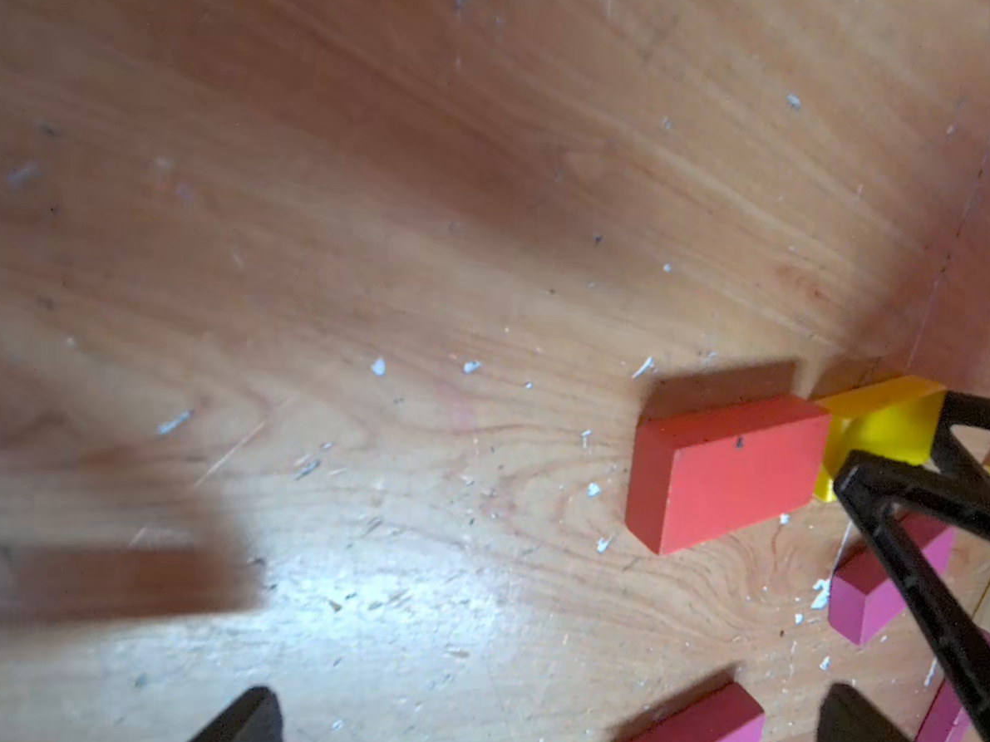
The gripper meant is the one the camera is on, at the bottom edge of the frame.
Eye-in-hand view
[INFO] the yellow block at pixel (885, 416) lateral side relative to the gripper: right
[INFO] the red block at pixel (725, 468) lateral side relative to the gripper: right
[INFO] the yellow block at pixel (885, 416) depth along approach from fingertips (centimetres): 9.6
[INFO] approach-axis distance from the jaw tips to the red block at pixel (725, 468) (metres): 0.057
